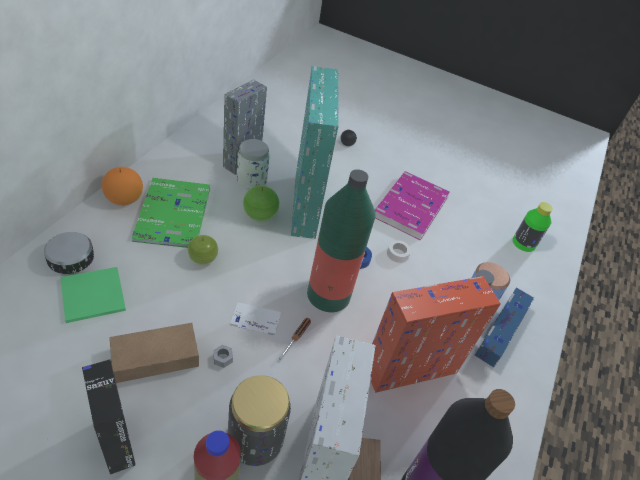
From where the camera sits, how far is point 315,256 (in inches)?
39.88

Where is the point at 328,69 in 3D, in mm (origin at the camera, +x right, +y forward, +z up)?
(17, 1123, 346)

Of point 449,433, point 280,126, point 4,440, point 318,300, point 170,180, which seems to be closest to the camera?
point 449,433

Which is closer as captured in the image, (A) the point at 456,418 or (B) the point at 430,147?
(A) the point at 456,418

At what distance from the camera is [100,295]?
1017mm

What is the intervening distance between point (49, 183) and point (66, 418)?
455 millimetres

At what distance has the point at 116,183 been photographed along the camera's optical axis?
1136mm

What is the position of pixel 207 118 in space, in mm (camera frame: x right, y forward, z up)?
(-294, 1447, 318)

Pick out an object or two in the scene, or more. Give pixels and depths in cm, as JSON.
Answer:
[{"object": "tile", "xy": [92, 294], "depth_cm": 101.6}]

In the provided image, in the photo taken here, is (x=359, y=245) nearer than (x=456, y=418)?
No

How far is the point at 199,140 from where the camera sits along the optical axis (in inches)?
54.34

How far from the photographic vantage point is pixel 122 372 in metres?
0.897

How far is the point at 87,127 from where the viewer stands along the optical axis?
3.595ft

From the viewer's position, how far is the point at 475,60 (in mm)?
1744

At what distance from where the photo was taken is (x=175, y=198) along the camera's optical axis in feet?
3.977

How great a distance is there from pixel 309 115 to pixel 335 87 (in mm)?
117

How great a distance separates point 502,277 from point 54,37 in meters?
0.895

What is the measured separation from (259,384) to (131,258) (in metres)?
0.442
